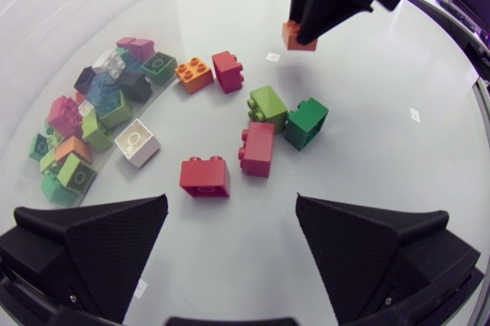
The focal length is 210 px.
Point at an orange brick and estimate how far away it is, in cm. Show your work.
Pixel: (194, 71)
Edge pixels: (180, 82), (208, 66)
Size in pixels = √((208 − 180)² + (82 − 66)²) = 32 px
Actual size ≈ 3.4 cm
Depth = focal length × actual size / size in pixels = 210 × 3.4 / 32 = 22.3 cm
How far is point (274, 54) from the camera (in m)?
0.234
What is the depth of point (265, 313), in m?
0.114
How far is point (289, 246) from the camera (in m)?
0.137
